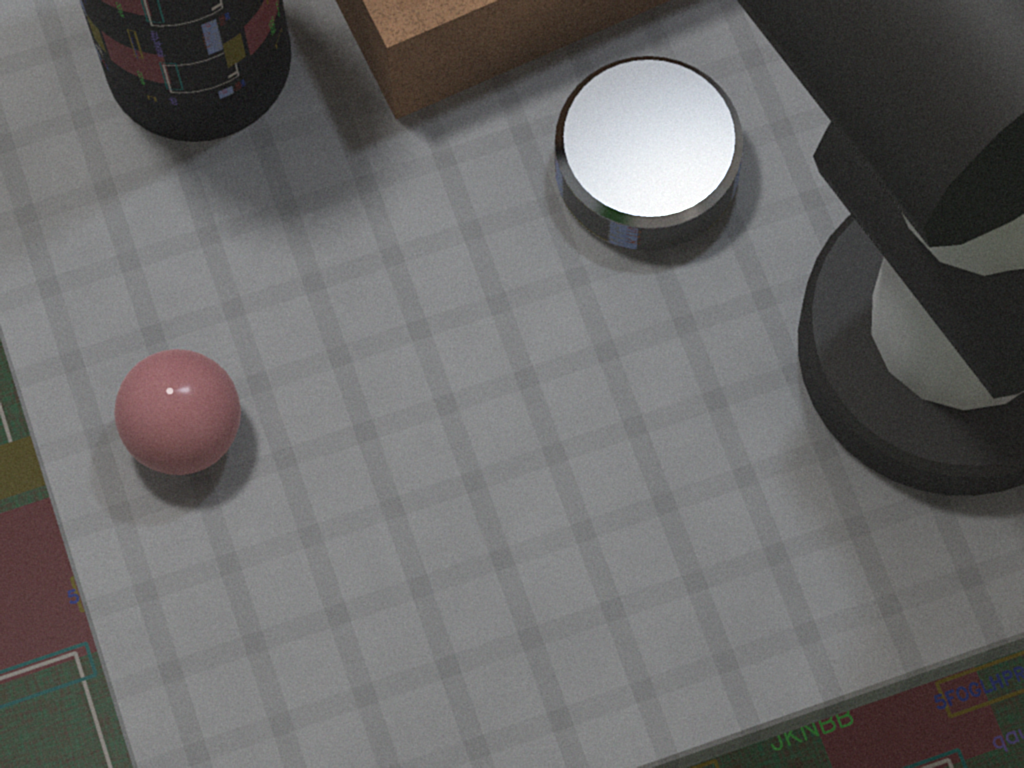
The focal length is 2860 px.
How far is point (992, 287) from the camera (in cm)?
108.1
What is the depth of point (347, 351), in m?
1.294
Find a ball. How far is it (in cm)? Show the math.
Pixel: (177, 412)
Edges: (133, 367), (221, 456)
Span in pixels = sqrt((221 - 133)^2 + (456 - 367)^2) = 125 px
Physical span ≈ 5.4 cm
Distance = focal length * physical span / span in pixels = 2860 * 5.4 / 125 = 123.6 cm
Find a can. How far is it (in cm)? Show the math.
Pixel: (648, 153)
Edges: (649, 56), (649, 250)
Span in pixels = 250 - 56 = 194 px
Physical span ≈ 8.9 cm
Distance = focal length * physical span / span in pixels = 2860 * 8.9 / 194 = 131.2 cm
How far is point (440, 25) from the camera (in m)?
1.266
